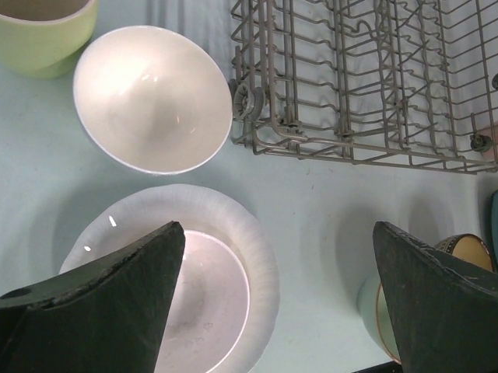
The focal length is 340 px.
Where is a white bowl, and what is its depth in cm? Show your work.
Position in the image: (152, 99)
Edge pixels: (116, 159), (188, 39)
Size in the image = √((188 − 116)² + (159 − 39)²) = 140 px
Physical size ≈ 11.5 cm
Depth = focal length × physical size / size in the image = 340 × 11.5 / 140 = 27.9 cm
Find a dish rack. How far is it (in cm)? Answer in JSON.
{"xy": [381, 93], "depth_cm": 48.1}
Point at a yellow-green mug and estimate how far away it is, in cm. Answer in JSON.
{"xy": [33, 33], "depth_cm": 19.2}
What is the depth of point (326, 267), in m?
0.39
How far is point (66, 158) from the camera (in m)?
0.27
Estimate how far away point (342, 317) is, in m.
0.40
